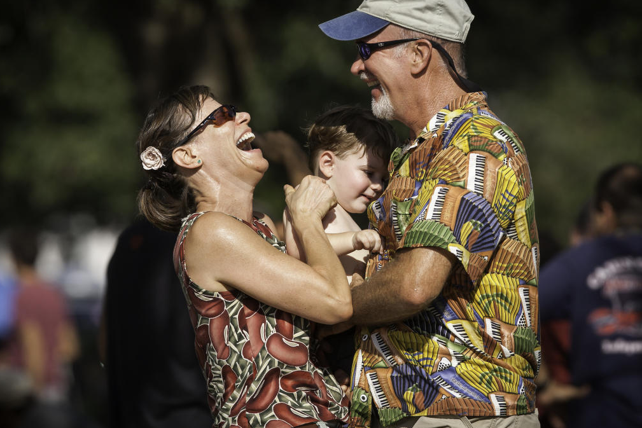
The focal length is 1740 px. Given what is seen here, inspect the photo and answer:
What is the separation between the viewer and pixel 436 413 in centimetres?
507

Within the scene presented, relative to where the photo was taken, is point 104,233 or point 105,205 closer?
point 105,205

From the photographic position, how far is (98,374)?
27255 mm

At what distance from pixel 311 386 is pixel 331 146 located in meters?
1.11

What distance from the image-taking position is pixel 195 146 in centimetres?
570

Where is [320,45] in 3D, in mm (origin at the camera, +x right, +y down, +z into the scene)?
(-7, -1832, 18915)

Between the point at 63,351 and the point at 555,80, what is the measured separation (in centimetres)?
2491

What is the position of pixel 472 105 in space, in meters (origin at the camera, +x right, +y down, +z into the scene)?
(0.47, -0.34, 5.45)

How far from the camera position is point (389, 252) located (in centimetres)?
546

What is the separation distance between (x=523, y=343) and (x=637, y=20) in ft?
37.2

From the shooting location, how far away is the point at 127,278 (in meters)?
8.08

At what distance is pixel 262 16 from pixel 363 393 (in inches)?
513

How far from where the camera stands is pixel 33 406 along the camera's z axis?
1066cm

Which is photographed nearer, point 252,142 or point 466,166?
point 466,166

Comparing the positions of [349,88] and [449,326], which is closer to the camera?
[449,326]

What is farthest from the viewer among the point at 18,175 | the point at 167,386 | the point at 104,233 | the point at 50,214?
the point at 104,233

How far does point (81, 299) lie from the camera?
50063 millimetres

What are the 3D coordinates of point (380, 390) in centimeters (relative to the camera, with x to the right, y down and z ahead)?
(18, 54, 531)

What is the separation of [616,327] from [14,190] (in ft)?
84.9

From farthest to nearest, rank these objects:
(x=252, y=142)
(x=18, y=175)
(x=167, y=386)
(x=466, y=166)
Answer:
(x=18, y=175) > (x=167, y=386) > (x=252, y=142) > (x=466, y=166)

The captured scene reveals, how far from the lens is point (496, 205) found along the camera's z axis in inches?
198

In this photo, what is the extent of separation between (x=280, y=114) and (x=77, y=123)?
6.13m

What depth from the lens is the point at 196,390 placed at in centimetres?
774
